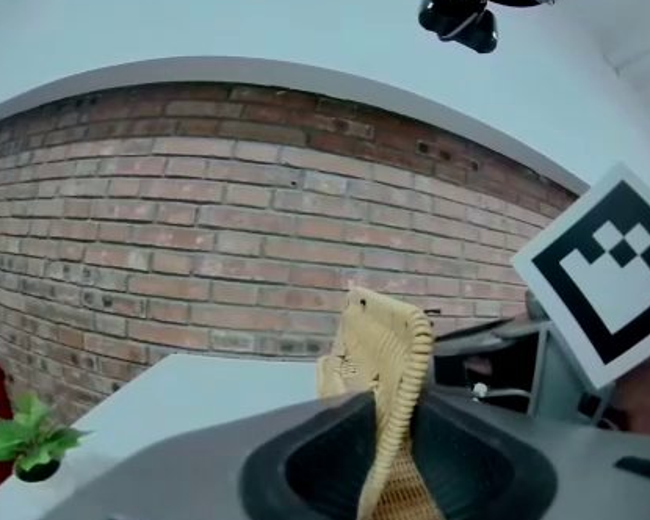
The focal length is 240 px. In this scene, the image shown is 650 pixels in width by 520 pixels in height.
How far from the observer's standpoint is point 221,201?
22.02 inches

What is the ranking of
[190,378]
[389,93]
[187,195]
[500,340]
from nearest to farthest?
1. [500,340]
2. [190,378]
3. [389,93]
4. [187,195]

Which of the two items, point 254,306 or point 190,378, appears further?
point 254,306

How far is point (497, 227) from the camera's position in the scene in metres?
0.60

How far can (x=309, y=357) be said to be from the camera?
1.815 feet

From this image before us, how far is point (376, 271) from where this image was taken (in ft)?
1.88

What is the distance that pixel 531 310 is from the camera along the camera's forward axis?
0.08 m

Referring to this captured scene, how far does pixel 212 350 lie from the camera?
0.54 m

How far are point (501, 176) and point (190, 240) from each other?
2.994 feet

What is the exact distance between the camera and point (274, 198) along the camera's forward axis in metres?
0.57

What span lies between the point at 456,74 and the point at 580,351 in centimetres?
72.1

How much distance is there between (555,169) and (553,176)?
5.3 centimetres

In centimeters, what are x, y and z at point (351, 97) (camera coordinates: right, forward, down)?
(4.7, 53.5, -40.5)

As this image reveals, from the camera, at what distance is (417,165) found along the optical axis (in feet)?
1.95

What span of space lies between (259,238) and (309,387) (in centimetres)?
34.1

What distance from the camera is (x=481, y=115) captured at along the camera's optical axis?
0.47 meters

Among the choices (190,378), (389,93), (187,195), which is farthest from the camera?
(187,195)

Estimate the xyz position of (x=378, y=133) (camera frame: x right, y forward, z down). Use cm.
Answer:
(12.8, 59.0, -34.2)

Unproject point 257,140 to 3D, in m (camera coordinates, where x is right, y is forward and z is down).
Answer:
(-0.174, 0.570, -0.292)

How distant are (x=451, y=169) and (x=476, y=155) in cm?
12.2

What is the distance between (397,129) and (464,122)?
0.18 metres

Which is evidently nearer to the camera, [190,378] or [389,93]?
[190,378]

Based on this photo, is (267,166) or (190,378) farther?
(267,166)
